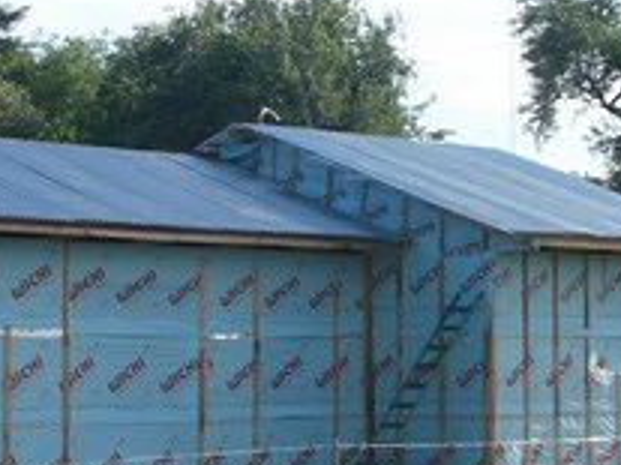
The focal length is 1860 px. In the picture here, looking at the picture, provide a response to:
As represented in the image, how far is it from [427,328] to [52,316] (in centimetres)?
580

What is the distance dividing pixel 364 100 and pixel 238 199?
3524 cm

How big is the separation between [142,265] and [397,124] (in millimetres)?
39231

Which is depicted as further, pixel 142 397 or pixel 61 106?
pixel 61 106

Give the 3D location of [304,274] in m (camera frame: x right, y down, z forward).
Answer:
(-0.08, 0.57, 25.50)

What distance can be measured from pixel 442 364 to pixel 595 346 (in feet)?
8.10

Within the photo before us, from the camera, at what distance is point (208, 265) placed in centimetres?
2425

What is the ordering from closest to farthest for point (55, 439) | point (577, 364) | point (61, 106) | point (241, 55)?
point (55, 439) < point (577, 364) < point (241, 55) < point (61, 106)

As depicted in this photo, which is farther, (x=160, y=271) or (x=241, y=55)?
(x=241, y=55)

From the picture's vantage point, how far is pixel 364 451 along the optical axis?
25243mm

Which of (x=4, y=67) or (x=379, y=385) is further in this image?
(x=4, y=67)

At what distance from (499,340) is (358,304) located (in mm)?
2149

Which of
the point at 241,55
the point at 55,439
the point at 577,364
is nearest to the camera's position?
the point at 55,439

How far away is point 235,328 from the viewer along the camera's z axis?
24436 mm

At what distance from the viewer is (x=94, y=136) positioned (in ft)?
195

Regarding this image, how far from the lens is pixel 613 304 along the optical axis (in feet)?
89.1

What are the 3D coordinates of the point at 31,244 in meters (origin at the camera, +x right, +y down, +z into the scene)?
(-3.36, 0.14, 22.28)

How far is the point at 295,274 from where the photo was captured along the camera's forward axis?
2539 centimetres

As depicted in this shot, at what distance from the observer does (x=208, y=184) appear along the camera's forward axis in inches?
1063

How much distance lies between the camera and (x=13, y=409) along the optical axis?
21.9m

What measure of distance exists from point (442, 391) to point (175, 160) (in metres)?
5.84

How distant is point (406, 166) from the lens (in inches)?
1130

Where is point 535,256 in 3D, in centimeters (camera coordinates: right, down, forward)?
(303, 33, 2579)
